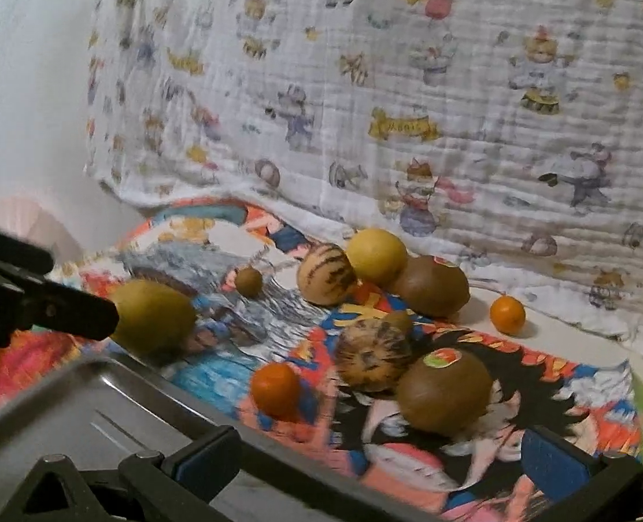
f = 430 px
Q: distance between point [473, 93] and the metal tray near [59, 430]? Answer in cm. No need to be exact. 44
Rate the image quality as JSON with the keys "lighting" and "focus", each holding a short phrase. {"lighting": "soft indoor light, slightly dim", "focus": "somewhat soft, with fine detail blurred"}
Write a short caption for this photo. Assorted fruit on a comic-print cloth
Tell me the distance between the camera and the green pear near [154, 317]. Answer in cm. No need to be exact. 29
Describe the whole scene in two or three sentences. An assortment of round fruits in yellow, orange, brown and striped patterns sits on a colorful cloth printed with comic-style characters. A metal tray is in the lower left, and black gripper parts reach in from the edges. Behind the fruit hangs a white cloth printed with small cartoon animals.
